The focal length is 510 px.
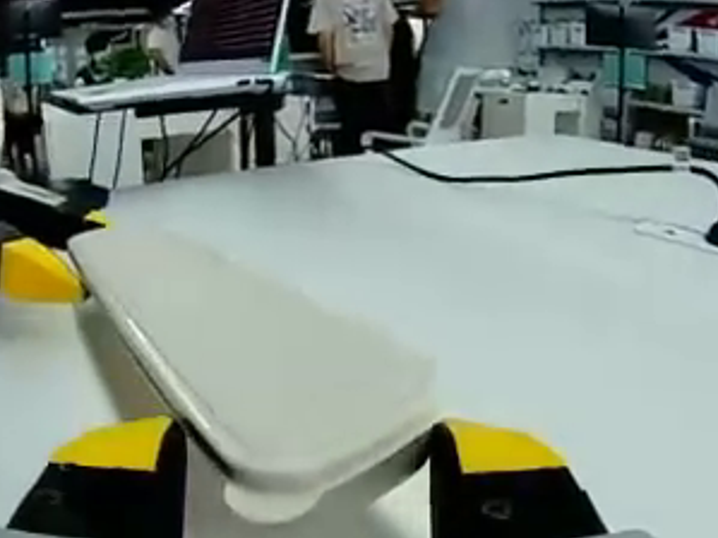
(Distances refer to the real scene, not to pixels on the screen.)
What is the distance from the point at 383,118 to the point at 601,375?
8.247 ft

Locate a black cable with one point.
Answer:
[558,169]

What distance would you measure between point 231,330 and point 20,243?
14.6 centimetres

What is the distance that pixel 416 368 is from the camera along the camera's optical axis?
0.11m

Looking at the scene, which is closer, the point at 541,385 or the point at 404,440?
the point at 404,440

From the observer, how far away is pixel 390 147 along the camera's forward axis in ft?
7.35

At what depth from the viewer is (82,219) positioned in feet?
0.89

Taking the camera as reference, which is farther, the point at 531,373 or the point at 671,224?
the point at 671,224

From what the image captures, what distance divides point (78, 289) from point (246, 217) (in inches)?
9.26

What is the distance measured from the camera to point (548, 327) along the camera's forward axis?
25.6cm

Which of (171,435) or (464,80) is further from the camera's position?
(464,80)

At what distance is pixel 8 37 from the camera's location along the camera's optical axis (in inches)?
106.97

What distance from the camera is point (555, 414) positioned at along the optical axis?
189 mm

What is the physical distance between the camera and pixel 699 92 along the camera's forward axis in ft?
12.17

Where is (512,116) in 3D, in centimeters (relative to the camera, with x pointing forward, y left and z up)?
(305.1, -100.9, 95.5)

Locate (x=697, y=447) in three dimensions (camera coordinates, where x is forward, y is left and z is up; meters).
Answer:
(0.157, -0.133, -0.074)

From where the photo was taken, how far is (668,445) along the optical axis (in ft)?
0.53

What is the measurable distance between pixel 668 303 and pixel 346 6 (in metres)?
2.45
